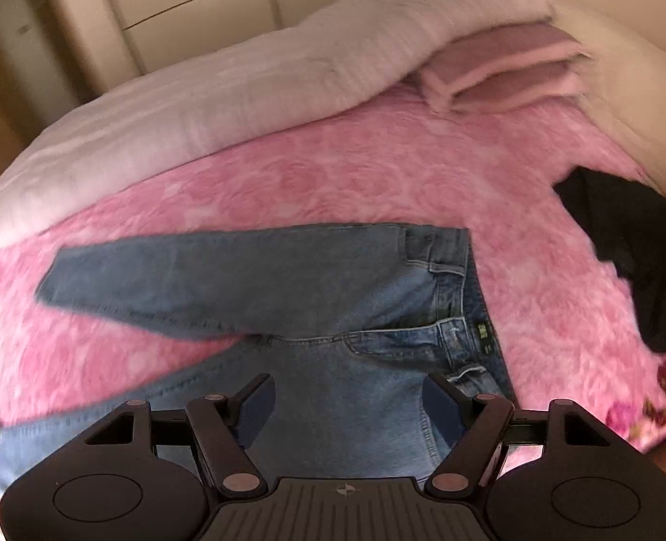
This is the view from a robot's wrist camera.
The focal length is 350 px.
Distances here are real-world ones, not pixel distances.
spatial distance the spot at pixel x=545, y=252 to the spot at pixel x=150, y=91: 109 cm
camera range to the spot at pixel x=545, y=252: 48 cm
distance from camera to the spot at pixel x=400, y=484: 5 cm
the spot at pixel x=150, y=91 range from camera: 88 cm
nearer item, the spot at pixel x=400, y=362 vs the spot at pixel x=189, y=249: The spot at pixel x=400, y=362
